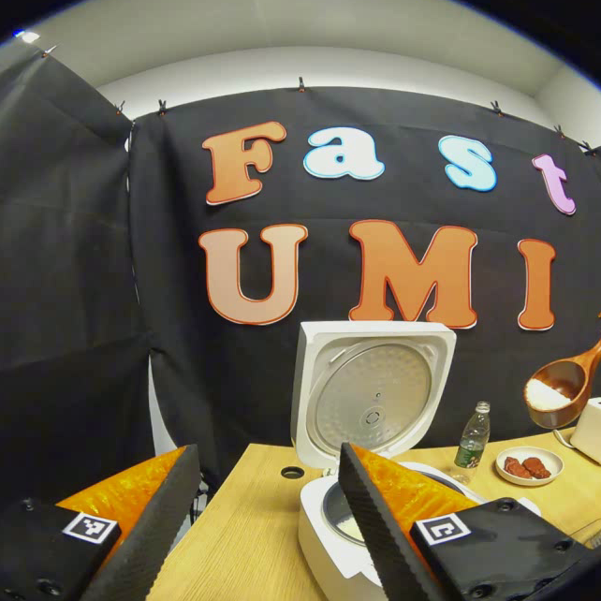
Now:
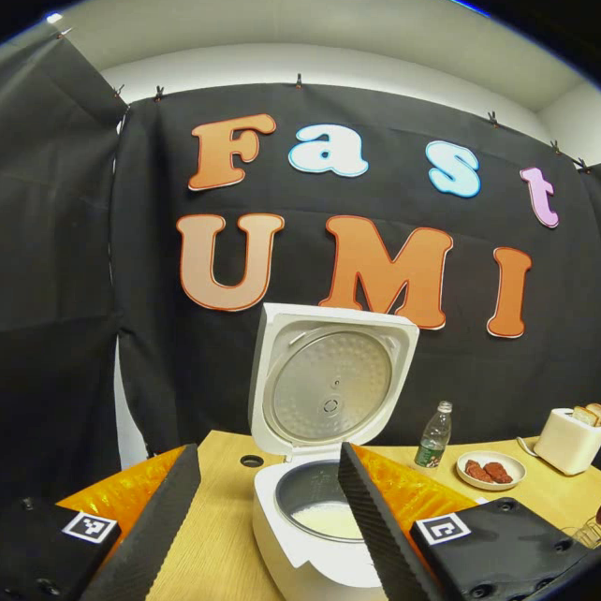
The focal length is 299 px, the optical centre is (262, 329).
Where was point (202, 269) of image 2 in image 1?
[229, 284]
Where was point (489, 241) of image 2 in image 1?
[512, 234]
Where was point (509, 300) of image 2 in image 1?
[537, 292]
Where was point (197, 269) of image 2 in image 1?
[224, 284]
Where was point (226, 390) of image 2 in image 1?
[261, 402]
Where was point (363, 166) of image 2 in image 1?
[379, 167]
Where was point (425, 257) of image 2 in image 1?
[451, 256]
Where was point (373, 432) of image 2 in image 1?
[415, 439]
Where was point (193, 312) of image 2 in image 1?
[224, 328]
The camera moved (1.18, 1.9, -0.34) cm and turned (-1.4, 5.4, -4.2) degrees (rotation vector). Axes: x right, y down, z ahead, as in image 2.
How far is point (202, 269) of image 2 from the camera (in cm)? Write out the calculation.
In image 1: (229, 284)
Lens distortion: too large to triangulate
Depth by eye ≈ 85.1 cm
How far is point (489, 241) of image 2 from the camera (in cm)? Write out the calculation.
In image 1: (512, 234)
Lens distortion: too large to triangulate
Depth by eye ≈ 66.0 cm
